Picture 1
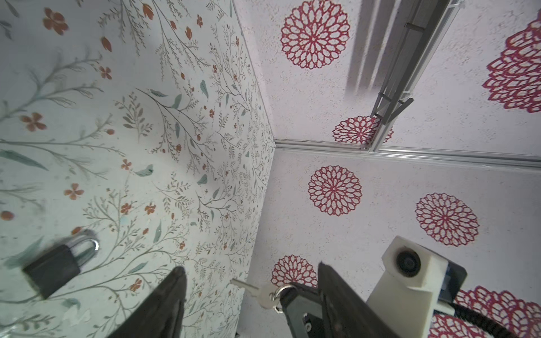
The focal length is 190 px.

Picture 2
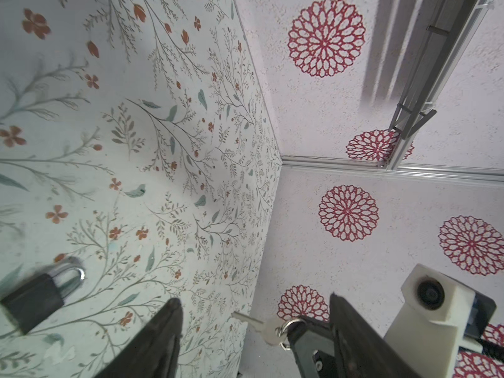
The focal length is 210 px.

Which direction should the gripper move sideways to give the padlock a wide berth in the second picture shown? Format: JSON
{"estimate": "right"}
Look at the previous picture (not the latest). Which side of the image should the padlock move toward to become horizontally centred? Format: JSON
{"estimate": "right"}
